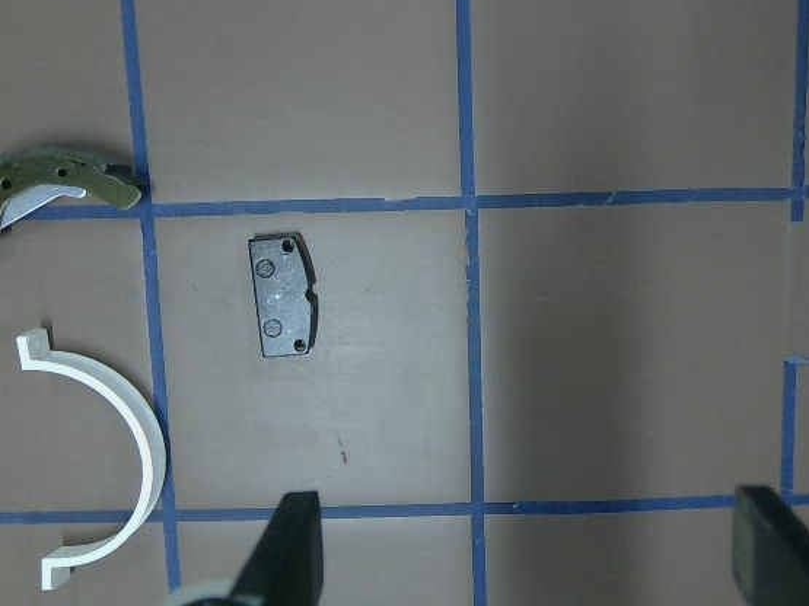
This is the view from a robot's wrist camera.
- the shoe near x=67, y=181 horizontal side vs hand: Left.
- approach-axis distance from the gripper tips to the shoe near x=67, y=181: 32.6 centimetres.
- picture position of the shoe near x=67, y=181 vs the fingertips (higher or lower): Higher.
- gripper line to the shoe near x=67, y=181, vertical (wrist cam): Up 7.6 centimetres.
